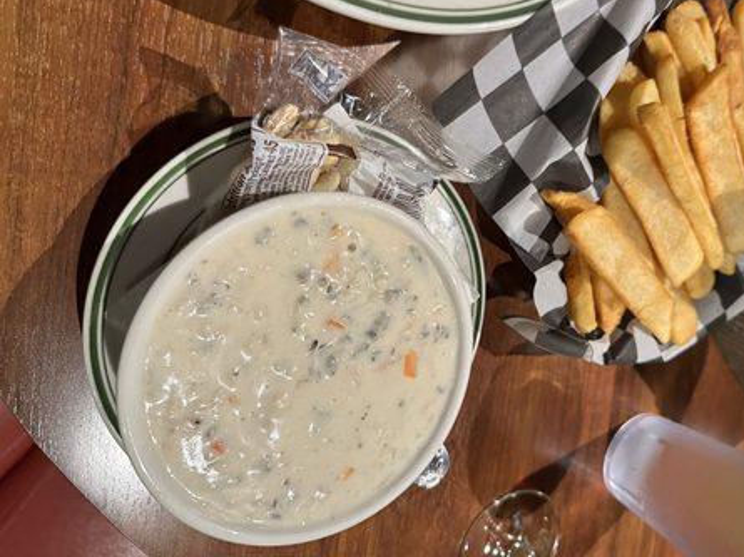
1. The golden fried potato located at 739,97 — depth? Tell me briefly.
The golden fried potato located at 739,97 sits 58.1 centimeters from the camera.
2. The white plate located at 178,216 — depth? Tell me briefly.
The white plate located at 178,216 sits 50.9 centimeters from the camera.
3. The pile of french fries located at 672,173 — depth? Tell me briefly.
The pile of french fries located at 672,173 sits 56.2 centimeters from the camera.
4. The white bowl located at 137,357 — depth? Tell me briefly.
The white bowl located at 137,357 sits 46.5 centimeters from the camera.
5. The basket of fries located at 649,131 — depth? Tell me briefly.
The basket of fries located at 649,131 sits 55.1 centimeters from the camera.
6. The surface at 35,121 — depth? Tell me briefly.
The surface at 35,121 sits 50.4 centimeters from the camera.
